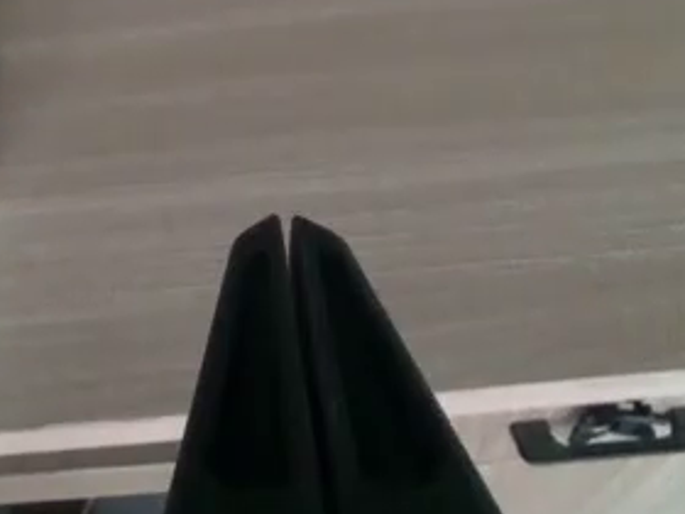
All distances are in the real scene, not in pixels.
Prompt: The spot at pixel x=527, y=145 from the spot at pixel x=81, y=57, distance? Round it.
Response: 28 cm

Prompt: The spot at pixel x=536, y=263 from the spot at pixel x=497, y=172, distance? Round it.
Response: 6 cm

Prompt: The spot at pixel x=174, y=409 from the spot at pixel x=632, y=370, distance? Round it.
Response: 22 cm

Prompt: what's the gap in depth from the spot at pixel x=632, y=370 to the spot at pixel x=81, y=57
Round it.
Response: 10 cm

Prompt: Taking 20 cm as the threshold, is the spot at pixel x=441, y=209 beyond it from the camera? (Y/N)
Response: Y

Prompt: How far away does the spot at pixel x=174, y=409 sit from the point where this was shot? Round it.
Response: 37 cm

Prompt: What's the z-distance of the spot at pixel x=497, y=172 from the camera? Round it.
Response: 47 cm

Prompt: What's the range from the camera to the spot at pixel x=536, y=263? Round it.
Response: 43 cm

